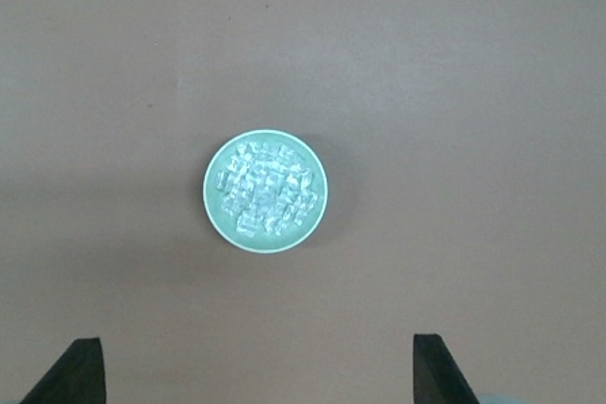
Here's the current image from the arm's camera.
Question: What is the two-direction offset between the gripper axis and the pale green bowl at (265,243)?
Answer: 0.017 m left, 0.090 m down

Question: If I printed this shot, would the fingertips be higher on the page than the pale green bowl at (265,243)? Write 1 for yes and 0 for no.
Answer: 0

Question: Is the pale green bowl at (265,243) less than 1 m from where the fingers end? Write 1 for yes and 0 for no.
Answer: 1

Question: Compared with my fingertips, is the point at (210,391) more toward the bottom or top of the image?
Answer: bottom

